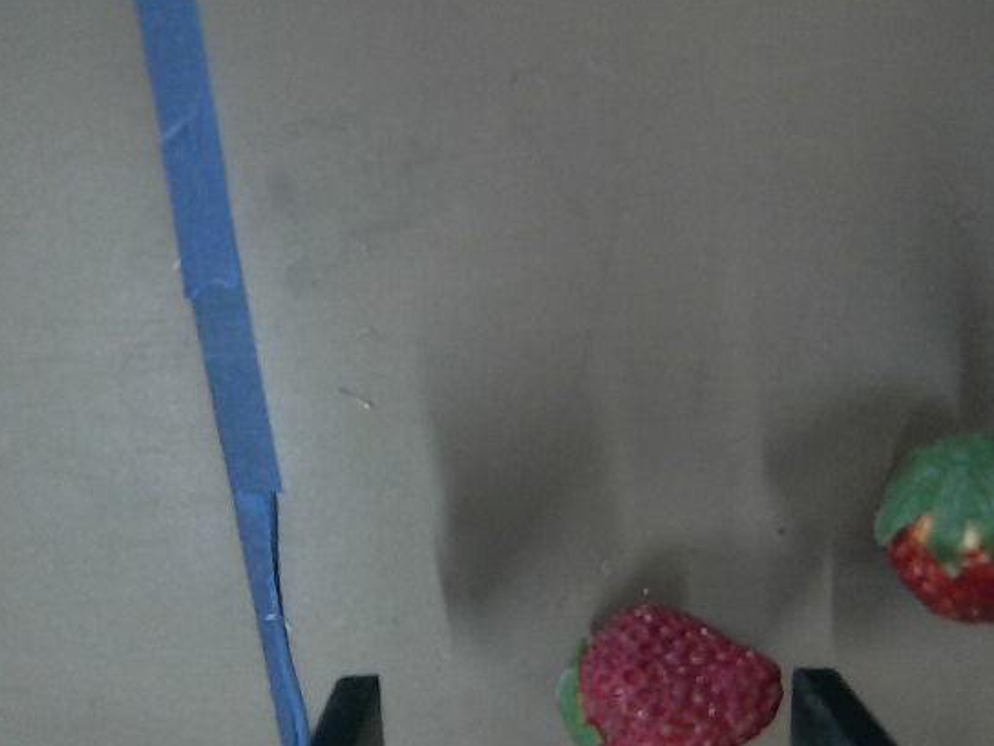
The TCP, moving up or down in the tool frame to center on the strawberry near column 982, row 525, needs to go 4.1 centimeters up.
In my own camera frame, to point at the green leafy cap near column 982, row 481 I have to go up.
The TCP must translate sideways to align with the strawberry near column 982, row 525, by 6.0 centimeters right.
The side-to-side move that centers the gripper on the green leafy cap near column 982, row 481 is 6.1 centimeters right.
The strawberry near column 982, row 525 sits 13.2 centimeters from the camera.
